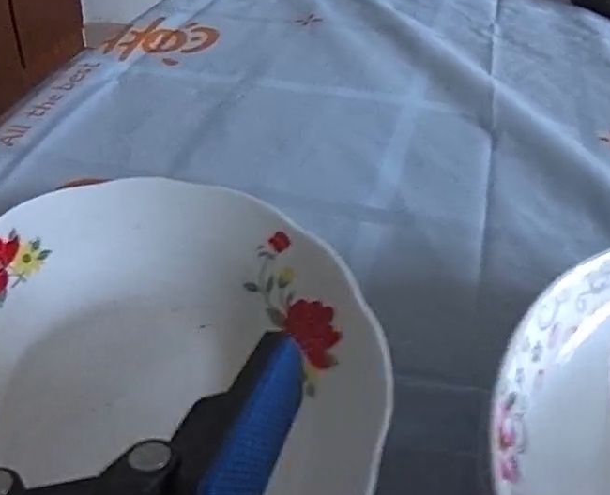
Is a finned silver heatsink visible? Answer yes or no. no
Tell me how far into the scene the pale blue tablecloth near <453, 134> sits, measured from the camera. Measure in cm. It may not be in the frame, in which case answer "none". about 29.7 cm
